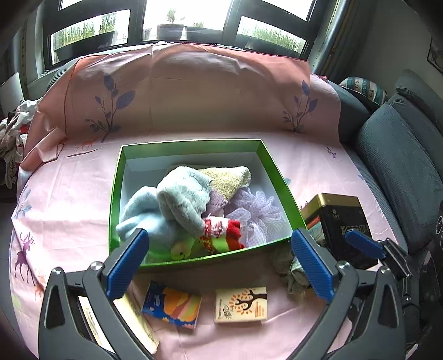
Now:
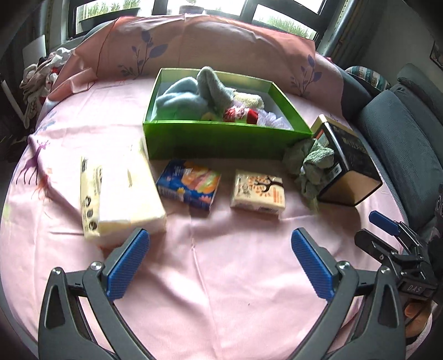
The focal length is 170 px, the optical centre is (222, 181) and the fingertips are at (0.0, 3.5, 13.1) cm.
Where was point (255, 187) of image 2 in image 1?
[236, 307]
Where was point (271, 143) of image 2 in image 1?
[256, 250]
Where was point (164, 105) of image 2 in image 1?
[126, 238]
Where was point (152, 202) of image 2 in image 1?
[141, 338]
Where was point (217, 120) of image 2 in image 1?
[190, 246]
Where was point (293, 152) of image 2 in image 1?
[281, 255]
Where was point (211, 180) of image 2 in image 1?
[192, 309]
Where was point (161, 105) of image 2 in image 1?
[123, 237]
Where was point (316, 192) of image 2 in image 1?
[303, 289]
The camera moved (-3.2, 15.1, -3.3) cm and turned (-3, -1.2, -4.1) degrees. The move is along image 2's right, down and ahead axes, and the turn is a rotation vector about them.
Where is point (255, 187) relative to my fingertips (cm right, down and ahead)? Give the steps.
Same point in image 1: (236, 307)
Lens distortion: too large to triangulate
Estimated depth: about 22.1 cm
Right of the camera: about 4.4 cm
Down from the camera: about 0.9 cm
From the fingertips = (right, down, depth) - fingertips = (4.4, 0.9, 22.1) - (0.0, 3.5, 13.1) = (4.4, -2.6, 9.0) cm
Between the fingers? no
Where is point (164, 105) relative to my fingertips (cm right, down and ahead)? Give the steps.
Same point in image 1: (126, 238)
Lens distortion: too large to triangulate
Estimated depth: about 20.4 cm
Right of the camera: about -7.8 cm
Down from the camera: about -10.3 cm
From the fingertips = (right, down, depth) - fingertips = (-7.8, -10.3, 20.4) - (0.0, 3.5, 13.1) = (-7.8, -13.8, 7.3) cm
Between the fingers? no
